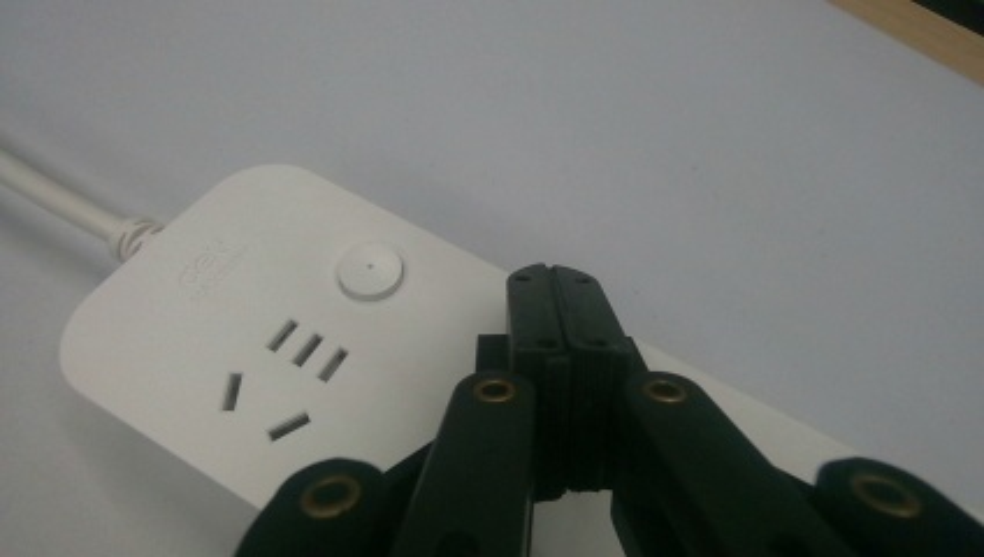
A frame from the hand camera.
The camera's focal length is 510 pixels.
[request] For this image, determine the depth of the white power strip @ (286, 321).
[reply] The depth is 11 centimeters.
